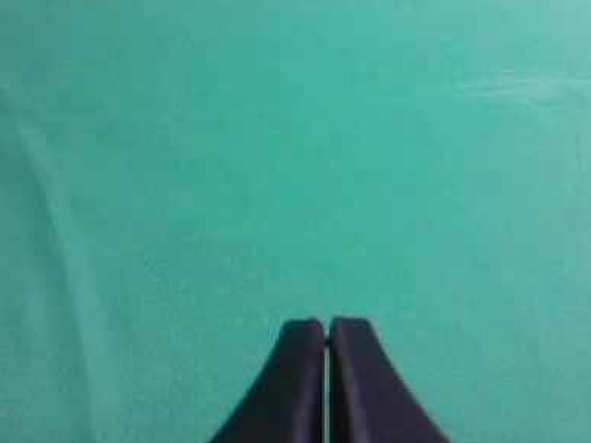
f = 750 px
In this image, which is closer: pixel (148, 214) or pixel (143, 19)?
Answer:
pixel (148, 214)
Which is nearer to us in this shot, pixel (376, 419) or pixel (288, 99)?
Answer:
pixel (376, 419)
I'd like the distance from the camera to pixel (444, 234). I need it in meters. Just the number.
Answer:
0.319
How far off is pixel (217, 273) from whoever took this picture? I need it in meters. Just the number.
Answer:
0.311
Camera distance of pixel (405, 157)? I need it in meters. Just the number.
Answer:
0.351
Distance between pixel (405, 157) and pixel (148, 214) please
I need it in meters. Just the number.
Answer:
0.120
